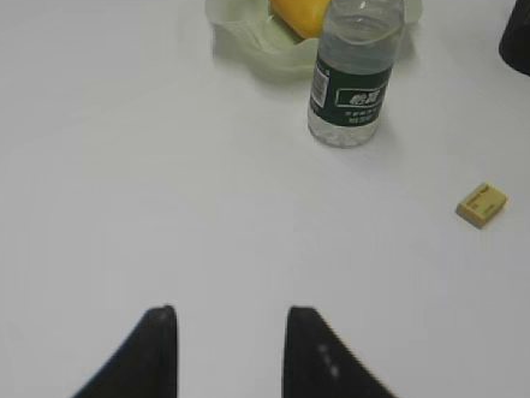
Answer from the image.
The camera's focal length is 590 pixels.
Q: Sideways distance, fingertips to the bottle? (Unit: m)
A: From here, 0.097m to the right.
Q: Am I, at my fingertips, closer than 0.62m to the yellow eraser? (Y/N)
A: Y
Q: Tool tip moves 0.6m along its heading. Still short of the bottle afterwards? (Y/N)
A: N
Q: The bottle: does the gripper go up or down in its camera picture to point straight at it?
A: Up from the camera's view.
